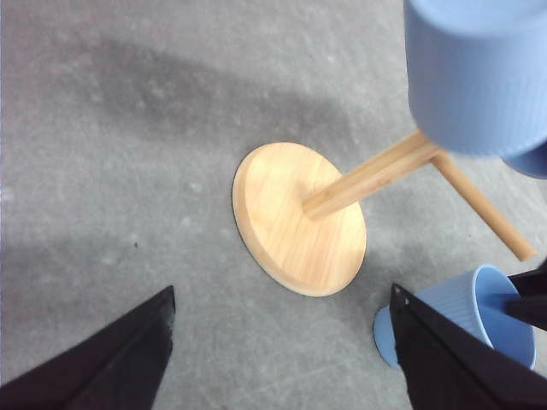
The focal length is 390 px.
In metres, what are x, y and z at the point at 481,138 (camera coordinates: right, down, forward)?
(0.096, -0.032, 0.191)

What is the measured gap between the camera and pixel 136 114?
12.21 inches

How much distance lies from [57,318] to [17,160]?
103 millimetres

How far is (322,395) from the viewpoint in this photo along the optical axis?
0.31 m

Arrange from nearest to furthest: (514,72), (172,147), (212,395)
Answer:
(514,72), (212,395), (172,147)

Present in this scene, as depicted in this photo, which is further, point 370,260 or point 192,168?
point 370,260

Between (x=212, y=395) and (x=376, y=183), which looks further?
(x=376, y=183)

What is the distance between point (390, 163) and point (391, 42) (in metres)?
0.49

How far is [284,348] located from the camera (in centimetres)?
30.2

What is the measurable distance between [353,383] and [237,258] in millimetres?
145

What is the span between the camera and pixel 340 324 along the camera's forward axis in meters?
0.35

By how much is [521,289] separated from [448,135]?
0.21 m

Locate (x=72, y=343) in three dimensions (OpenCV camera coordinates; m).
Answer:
(-0.121, 0.079, 0.222)

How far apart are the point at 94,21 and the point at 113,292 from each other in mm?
226

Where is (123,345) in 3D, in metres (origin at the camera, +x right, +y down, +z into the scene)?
(-0.037, 0.032, 0.089)

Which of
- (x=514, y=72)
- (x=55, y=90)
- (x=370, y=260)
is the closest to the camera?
(x=514, y=72)

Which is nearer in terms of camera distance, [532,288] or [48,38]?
[48,38]

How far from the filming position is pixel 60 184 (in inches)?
10.01

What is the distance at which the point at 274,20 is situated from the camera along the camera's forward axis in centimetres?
48.5

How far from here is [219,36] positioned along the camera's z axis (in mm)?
409

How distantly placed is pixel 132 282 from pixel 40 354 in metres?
0.06

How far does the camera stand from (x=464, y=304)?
286mm

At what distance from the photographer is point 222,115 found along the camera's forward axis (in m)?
0.36
